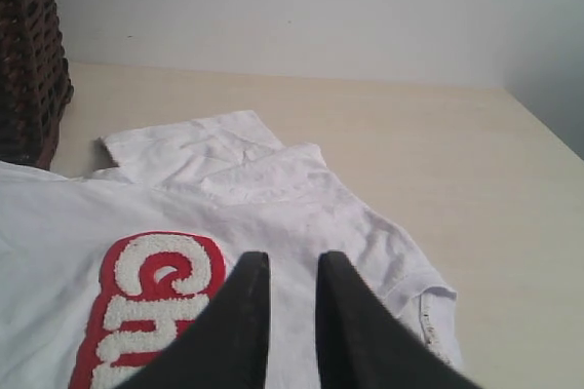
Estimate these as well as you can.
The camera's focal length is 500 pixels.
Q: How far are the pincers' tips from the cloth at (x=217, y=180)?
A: Distance is 33 centimeters.
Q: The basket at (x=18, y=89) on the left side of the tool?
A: Yep.
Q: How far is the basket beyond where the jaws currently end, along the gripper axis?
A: Approx. 28 centimeters.
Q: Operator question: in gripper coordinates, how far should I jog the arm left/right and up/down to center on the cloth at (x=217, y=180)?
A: It's 6 centimeters left and 11 centimeters down in the gripper's frame.
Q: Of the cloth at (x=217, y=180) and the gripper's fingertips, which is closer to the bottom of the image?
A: The gripper's fingertips are closer to the bottom edge than the cloth at (x=217, y=180).
